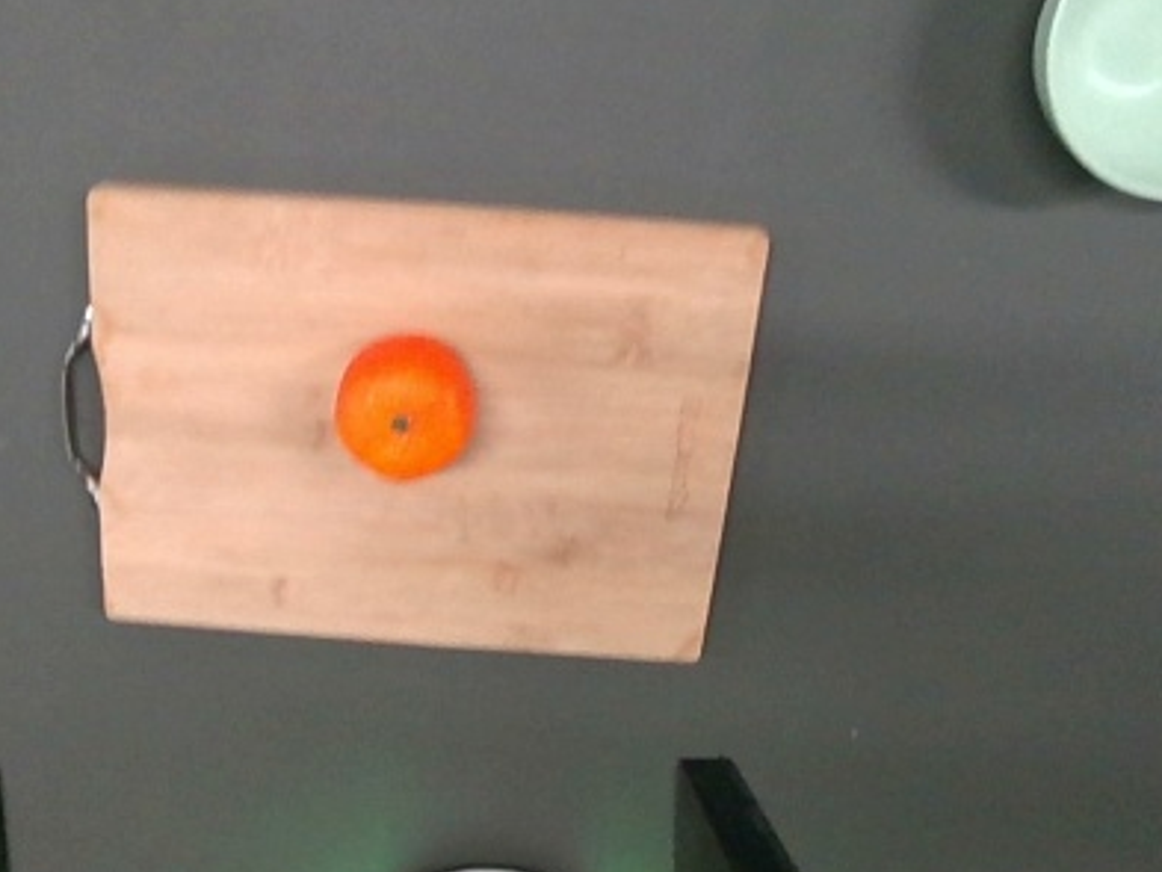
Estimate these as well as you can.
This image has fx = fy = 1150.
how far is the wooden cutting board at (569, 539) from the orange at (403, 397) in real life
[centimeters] The distance is about 13.8 centimeters.
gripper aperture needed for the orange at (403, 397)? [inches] Looks like 2.6 inches.
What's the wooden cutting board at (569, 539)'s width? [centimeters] I'd estimate 32.3 centimeters.
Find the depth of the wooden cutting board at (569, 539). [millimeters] The camera is 606 millimeters from the wooden cutting board at (569, 539).
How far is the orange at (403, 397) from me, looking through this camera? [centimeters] It's 52.9 centimeters away.
